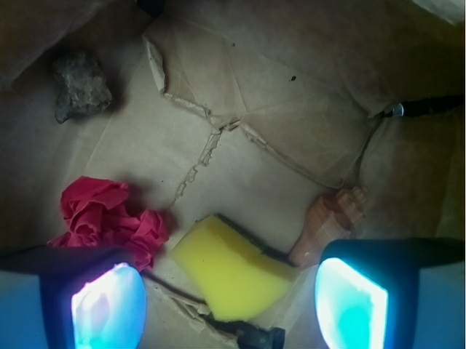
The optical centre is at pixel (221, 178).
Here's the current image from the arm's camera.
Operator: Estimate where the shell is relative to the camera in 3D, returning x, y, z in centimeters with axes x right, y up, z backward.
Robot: (5.8, -2.4, -12.9)
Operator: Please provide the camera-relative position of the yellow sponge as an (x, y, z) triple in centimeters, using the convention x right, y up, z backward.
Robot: (0.6, -4.8, -12.0)
